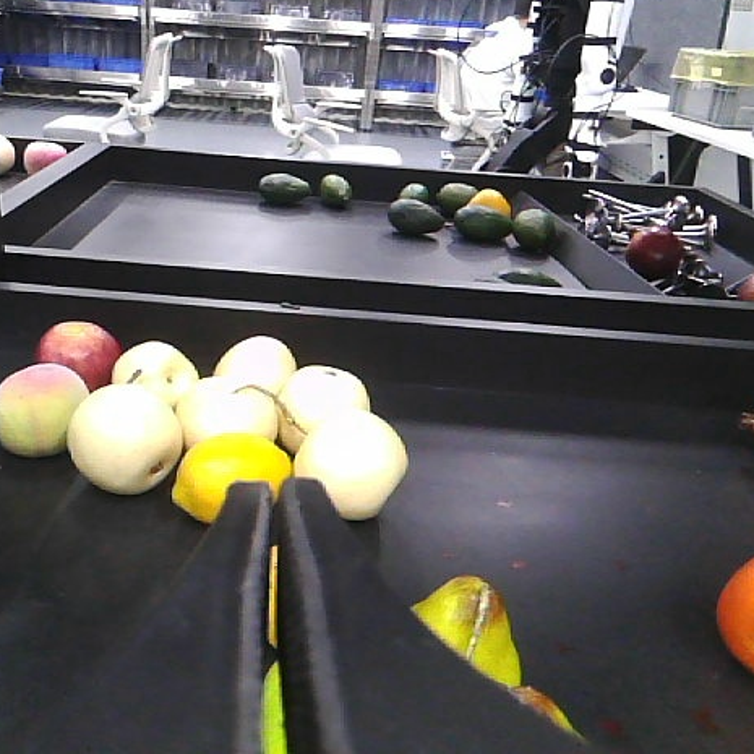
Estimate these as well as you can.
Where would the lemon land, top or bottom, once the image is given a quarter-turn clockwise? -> top
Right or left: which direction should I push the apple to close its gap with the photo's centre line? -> right
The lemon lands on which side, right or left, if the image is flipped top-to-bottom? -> left
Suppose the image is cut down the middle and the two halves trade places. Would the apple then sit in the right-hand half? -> yes
